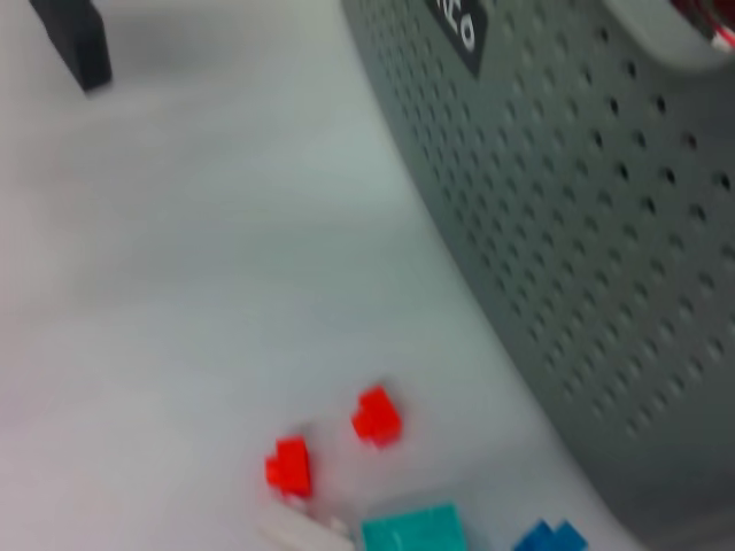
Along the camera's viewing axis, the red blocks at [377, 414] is 0.243 m out.
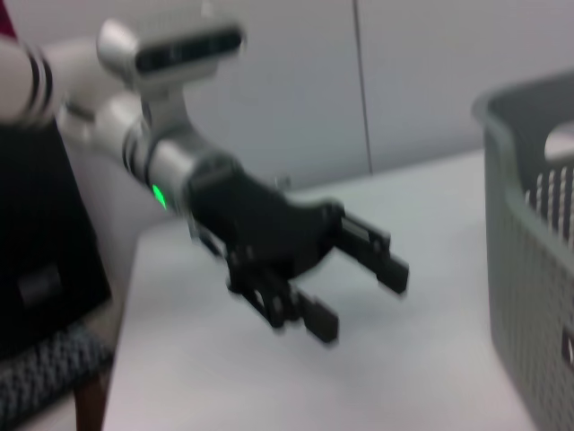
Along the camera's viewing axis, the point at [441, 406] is 0.393 m out.
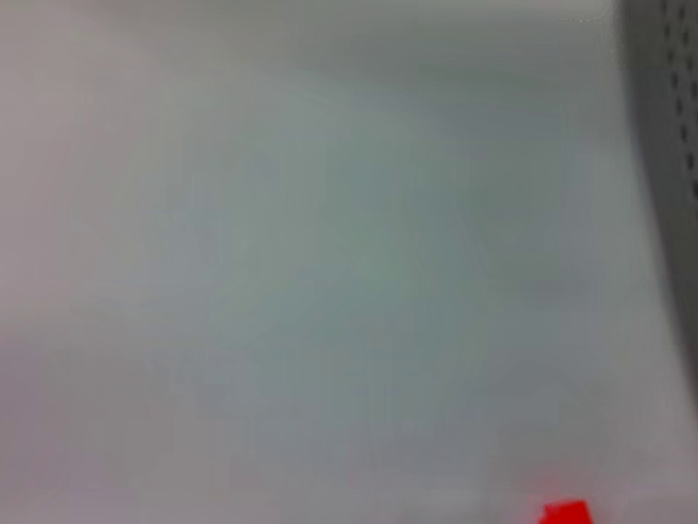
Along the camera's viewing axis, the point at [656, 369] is 0.239 m out.
